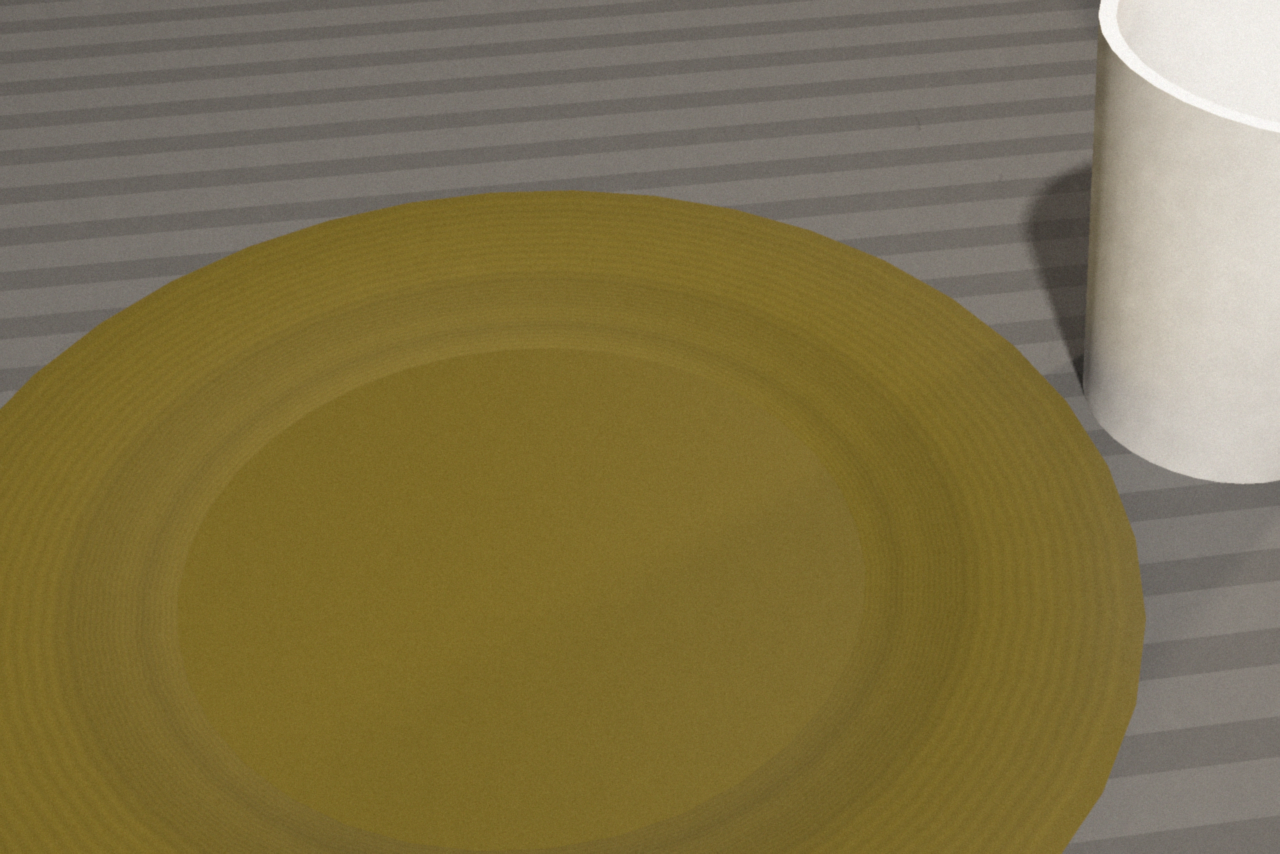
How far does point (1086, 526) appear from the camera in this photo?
286 mm

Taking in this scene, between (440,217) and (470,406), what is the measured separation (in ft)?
0.191

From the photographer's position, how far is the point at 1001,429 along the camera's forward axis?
1.009 feet

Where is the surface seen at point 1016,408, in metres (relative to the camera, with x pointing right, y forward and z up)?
(0.074, 0.311, 0.004)

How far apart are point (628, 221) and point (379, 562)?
0.110m

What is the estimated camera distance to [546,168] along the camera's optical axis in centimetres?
40.5

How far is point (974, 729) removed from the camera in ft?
0.834

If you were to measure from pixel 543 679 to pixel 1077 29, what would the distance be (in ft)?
0.931

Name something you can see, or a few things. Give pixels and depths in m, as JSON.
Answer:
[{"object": "plate", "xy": [555, 553], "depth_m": 0.295}]

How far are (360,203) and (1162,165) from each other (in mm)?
201

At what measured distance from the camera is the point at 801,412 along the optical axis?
32.3 centimetres

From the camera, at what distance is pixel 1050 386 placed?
315mm

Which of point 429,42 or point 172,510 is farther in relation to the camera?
point 429,42

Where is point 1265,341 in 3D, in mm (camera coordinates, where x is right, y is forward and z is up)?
(113, 284, 15)

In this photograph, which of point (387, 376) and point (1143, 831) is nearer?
point (1143, 831)

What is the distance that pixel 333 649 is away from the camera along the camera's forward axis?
0.278m

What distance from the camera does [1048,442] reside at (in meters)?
0.303

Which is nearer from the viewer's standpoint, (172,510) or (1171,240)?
(1171,240)
